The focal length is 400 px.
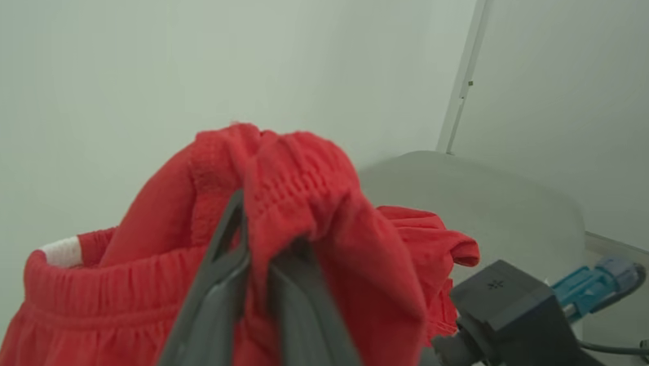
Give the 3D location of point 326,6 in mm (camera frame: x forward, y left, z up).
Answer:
(810, -3, 356)

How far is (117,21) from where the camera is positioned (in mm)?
447

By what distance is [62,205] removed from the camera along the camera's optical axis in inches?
17.96

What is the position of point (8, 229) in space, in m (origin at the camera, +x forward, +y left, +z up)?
(0.403, 0.371, -0.056)

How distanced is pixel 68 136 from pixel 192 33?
0.757 feet

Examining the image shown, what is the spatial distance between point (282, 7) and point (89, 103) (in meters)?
0.390

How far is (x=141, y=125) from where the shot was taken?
0.527m

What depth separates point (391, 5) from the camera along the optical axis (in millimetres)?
1059

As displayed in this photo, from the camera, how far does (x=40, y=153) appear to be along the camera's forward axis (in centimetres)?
41.2

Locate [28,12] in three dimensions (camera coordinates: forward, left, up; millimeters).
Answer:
(357, 304, 178)

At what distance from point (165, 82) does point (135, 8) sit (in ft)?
0.353

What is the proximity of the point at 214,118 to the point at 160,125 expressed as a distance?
0.111 meters

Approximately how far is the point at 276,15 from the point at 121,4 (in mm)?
308

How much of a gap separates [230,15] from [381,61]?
0.623m

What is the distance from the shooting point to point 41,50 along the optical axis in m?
0.379

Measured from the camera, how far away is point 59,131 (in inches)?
16.74

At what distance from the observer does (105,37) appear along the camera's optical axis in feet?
1.442

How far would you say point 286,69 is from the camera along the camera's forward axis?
0.775 m
